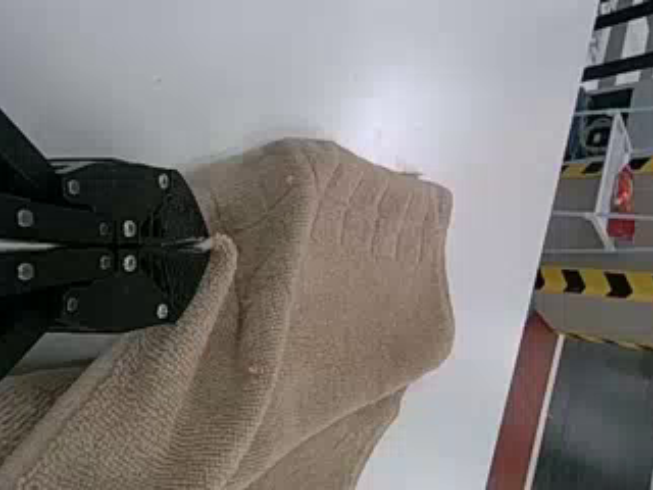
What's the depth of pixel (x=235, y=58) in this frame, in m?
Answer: About 0.265m
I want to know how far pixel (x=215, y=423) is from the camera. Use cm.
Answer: About 23.1cm
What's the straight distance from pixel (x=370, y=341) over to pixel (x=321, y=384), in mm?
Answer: About 52mm
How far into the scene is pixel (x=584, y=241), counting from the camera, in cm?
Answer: About 200.5cm
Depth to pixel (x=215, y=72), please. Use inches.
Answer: About 10.1in
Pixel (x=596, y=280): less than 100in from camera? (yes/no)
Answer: Yes
